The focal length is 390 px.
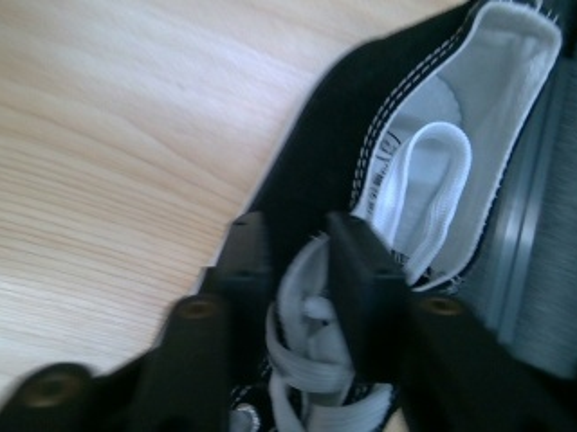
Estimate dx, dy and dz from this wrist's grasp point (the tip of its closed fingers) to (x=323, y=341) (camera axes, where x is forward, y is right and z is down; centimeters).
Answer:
(0.3, 0.9, 3.0)

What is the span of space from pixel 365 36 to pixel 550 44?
72 millimetres

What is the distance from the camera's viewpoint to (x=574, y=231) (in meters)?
0.194

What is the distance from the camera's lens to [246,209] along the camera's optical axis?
164 millimetres

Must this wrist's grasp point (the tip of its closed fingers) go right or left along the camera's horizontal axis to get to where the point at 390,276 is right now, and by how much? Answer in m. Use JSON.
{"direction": "right", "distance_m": 0.018}

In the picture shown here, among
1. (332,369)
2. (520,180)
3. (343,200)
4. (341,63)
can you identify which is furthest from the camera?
(520,180)

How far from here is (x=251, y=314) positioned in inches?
2.97

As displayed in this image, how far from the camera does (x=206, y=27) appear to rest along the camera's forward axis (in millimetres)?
167

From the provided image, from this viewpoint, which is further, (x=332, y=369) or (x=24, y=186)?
(x=24, y=186)

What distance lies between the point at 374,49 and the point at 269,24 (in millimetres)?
48

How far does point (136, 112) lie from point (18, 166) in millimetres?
51

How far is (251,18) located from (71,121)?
89 millimetres

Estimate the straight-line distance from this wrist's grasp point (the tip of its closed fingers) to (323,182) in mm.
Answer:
44

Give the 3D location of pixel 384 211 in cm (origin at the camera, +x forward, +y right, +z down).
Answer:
(14.4, 3.4, -0.2)

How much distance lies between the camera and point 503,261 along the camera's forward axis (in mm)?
190

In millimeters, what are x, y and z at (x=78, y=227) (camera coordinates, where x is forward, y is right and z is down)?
(153, -85, 5)

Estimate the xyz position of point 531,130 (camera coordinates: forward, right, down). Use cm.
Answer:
(19.4, 11.5, -4.1)

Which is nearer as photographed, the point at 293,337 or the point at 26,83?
the point at 293,337

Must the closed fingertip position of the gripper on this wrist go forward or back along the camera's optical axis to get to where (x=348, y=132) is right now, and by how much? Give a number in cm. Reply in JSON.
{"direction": "forward", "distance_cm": 3.8}

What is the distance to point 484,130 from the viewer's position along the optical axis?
166 mm

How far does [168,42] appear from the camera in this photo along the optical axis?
6.43 inches

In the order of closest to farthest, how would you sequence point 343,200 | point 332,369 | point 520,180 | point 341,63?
point 332,369, point 343,200, point 341,63, point 520,180

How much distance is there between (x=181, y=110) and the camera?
16.3cm

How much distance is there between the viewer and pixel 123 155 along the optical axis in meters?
0.158

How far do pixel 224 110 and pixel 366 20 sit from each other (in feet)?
0.260

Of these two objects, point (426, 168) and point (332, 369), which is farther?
point (426, 168)

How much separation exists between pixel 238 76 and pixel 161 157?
0.049 m
